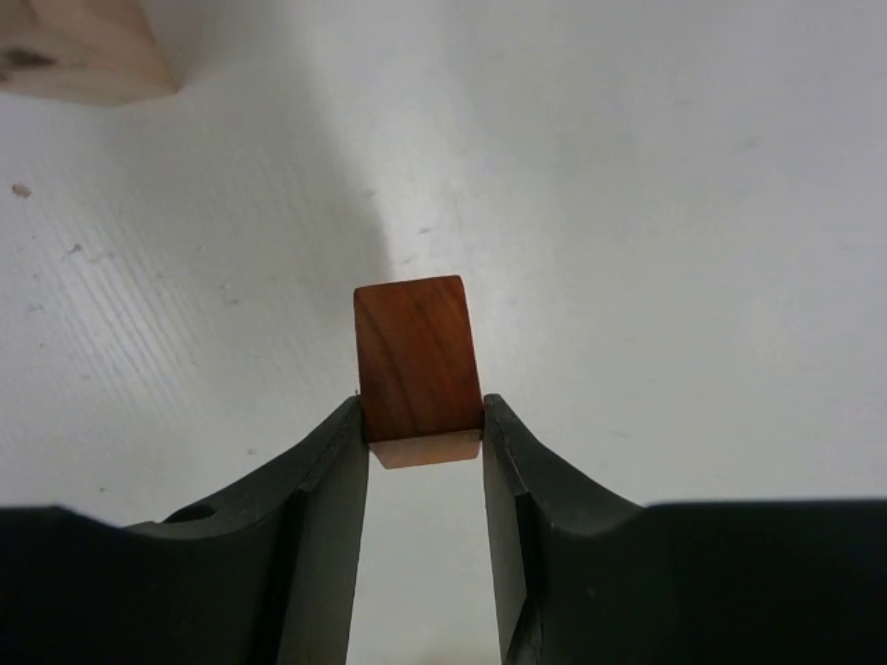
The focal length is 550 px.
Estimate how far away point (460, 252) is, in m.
0.227
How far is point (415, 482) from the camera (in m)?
0.261
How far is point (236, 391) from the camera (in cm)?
22.9
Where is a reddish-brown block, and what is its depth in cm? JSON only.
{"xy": [417, 353], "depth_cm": 14.4}
